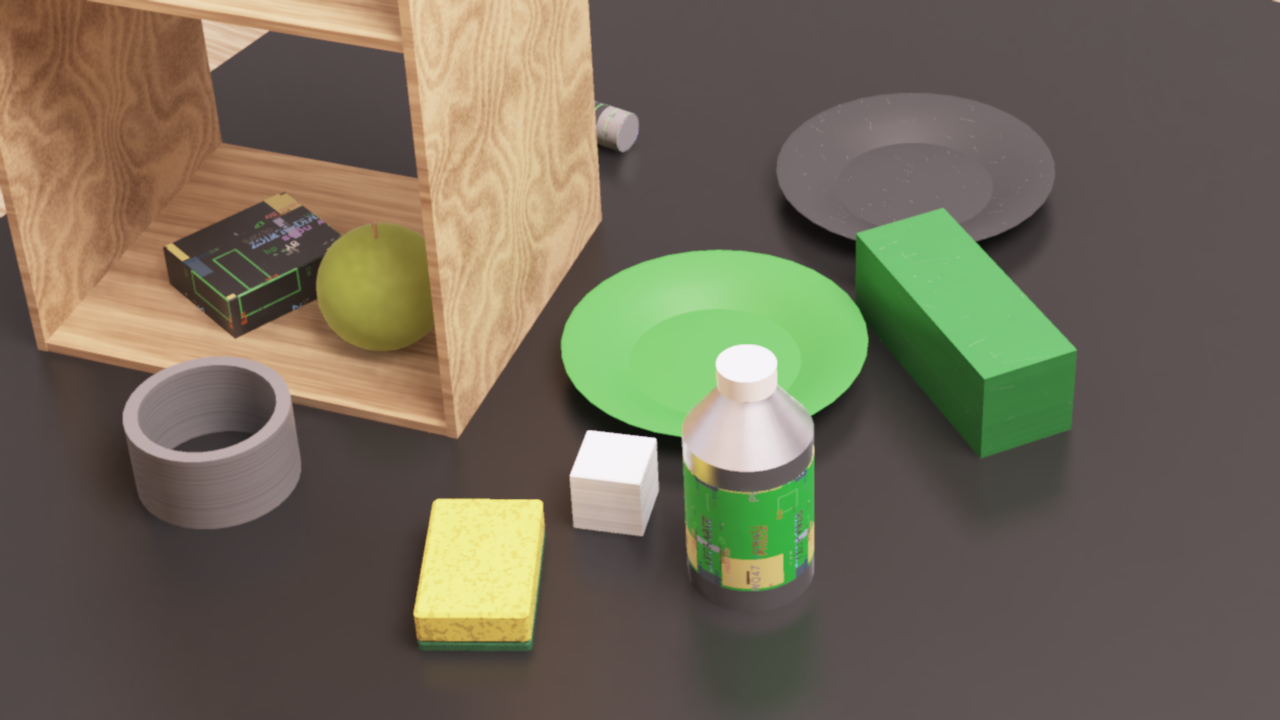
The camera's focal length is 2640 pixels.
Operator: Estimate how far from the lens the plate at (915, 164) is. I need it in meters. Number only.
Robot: 1.68
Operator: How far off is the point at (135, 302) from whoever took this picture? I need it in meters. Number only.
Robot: 1.59
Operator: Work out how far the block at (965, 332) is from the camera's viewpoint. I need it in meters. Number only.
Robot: 1.46
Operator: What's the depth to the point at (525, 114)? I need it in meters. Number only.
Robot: 1.50
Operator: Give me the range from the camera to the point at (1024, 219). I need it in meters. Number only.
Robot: 1.60
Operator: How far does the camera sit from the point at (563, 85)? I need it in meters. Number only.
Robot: 1.54
